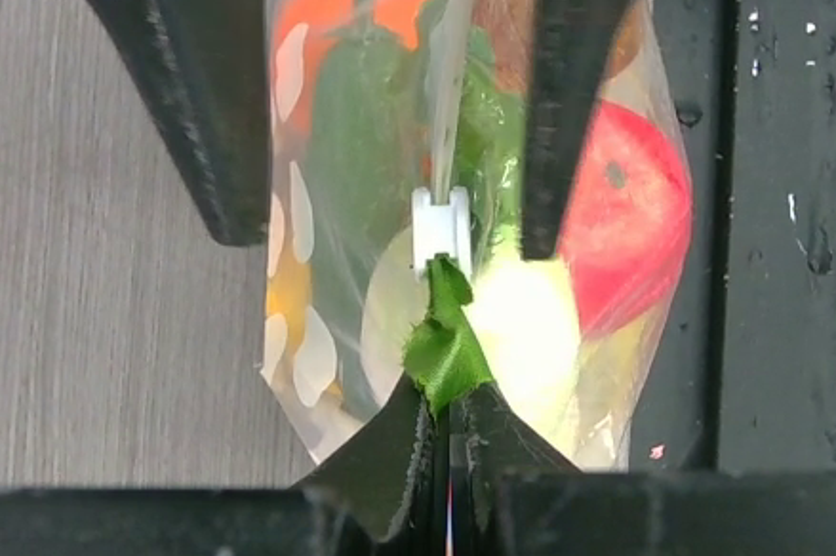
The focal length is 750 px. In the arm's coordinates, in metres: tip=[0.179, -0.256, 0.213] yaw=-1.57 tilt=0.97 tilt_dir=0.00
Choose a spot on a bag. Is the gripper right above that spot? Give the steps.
Bag: at (543, 349)
Where the gripper would land: (450, 350)
Error right in the picture ≈ 0.021 m
Error up in the picture ≈ 0.003 m
Picture right, in the arm's axes = (cos(yaw), sin(yaw)) = (cos(-1.57), sin(-1.57)) = (0.001, -1.000)
Picture up, in the arm's axes = (-sin(yaw), cos(yaw)) = (1.000, 0.001)
Move = error right × picture right + error up × picture up = 0.021 × (0.001, -1.000) + 0.003 × (1.000, 0.001) = (0.003, -0.021) m
Goal = tip + move = (0.179, -0.256) + (0.003, -0.021) = (0.182, -0.277) m
Distance to move = √(0.003² + (-0.021)²) = 0.021 m
Lined up (within 0.02 m)? 0.021 ≥ 0.02, so no
